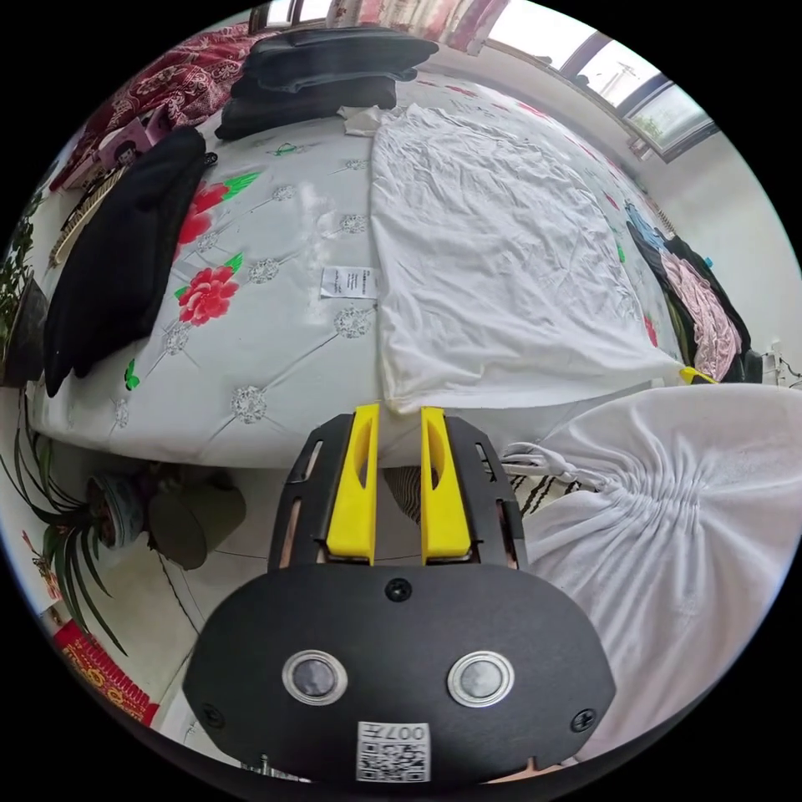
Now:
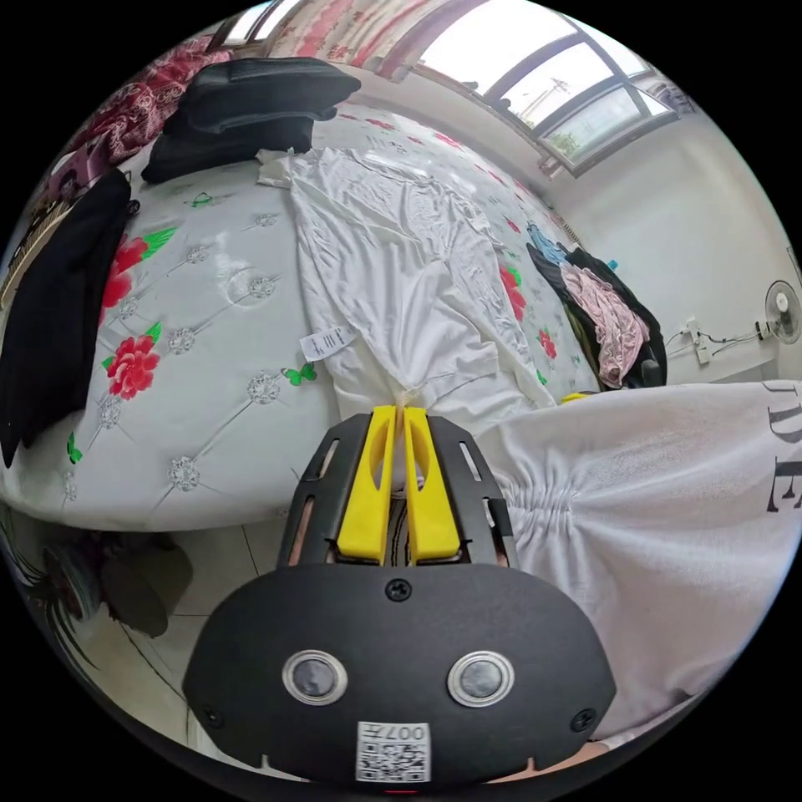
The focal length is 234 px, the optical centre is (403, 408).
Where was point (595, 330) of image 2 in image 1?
[693, 328]
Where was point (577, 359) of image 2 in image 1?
[675, 356]
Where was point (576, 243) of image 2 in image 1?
[672, 232]
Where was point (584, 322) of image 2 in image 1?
[683, 316]
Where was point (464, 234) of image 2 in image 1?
[565, 198]
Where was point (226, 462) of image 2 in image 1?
[299, 396]
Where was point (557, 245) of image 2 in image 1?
[655, 230]
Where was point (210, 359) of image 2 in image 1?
[295, 289]
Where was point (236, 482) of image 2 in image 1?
[306, 420]
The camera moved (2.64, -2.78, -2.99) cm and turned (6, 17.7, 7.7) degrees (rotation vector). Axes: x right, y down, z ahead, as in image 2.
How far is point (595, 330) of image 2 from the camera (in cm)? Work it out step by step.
In image 1: (693, 328)
Lens distortion: too large to triangulate
Depth ≈ 64.7 cm
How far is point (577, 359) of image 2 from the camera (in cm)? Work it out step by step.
In image 1: (675, 356)
Lens distortion: too large to triangulate
Depth ≈ 63.2 cm
